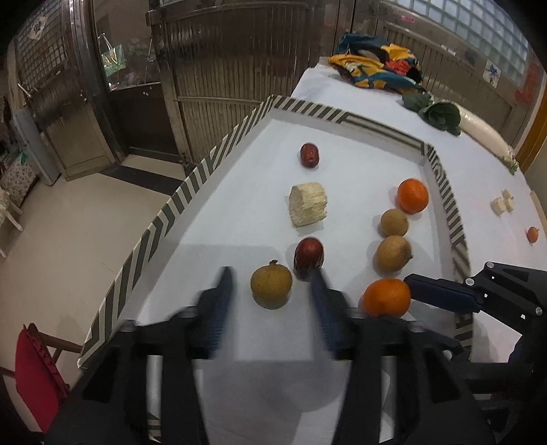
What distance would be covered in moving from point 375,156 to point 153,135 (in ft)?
4.982

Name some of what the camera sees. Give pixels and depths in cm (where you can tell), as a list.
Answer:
- colourful cloth (376, 67): 36.7 cm
- green leafy vegetable (441, 115)
- red chair (32, 373)
- white radish (485, 132)
- pale cut block (308, 204): 14.4 cm
- brown pear (271, 288): 11.4 cm

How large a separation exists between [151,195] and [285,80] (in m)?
1.066

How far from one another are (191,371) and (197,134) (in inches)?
45.43

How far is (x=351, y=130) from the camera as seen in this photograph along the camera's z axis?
23.5 cm

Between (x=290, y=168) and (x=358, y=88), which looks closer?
(x=290, y=168)

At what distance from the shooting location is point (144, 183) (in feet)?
4.202

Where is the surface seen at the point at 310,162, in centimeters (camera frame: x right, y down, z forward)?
(3.8, -6.0, 19.8)

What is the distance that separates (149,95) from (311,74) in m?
1.061

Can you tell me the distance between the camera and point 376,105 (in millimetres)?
338

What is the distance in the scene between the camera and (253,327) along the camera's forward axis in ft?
0.394

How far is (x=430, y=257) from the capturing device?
148mm

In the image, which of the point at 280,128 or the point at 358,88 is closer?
the point at 280,128

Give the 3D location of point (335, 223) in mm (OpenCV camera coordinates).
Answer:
(53, 0, 167)

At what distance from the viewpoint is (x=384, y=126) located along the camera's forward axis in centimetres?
21.4

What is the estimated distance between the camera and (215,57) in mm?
631

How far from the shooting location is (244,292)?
133mm

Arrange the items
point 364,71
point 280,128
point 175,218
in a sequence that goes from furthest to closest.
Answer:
point 364,71 → point 280,128 → point 175,218
